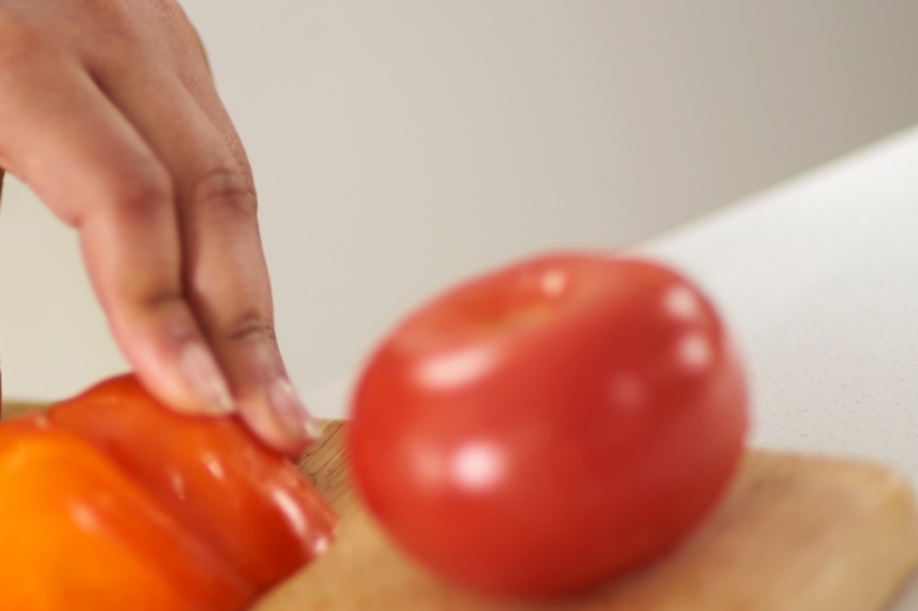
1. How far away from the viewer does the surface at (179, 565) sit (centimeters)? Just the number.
70.3
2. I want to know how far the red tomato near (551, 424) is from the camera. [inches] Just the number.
25.1
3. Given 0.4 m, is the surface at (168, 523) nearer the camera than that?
no
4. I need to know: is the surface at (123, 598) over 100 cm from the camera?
no
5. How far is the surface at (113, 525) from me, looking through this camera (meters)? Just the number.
0.698
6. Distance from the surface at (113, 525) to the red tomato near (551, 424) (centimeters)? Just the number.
10.8
